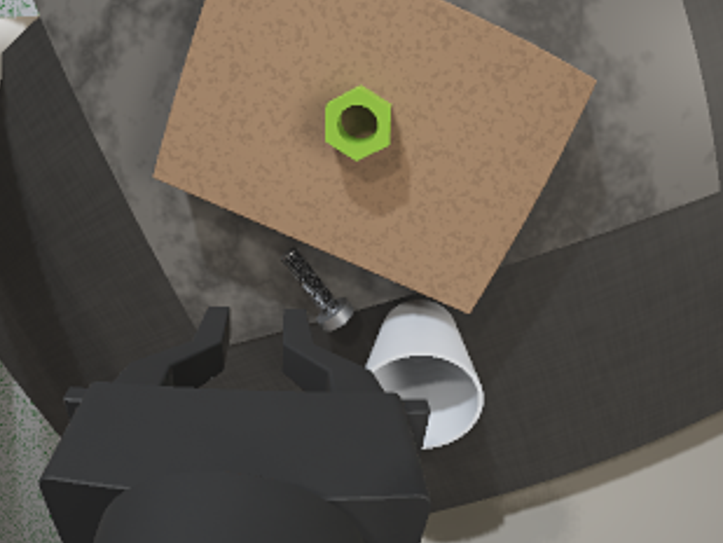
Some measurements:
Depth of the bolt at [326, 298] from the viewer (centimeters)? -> 40.4
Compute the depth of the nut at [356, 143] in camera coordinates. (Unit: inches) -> 12.0
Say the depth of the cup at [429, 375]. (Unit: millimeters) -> 428
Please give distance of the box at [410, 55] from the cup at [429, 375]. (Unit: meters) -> 0.257
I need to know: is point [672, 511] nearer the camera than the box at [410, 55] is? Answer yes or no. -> No.
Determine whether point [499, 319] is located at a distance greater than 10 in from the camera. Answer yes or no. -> Yes.
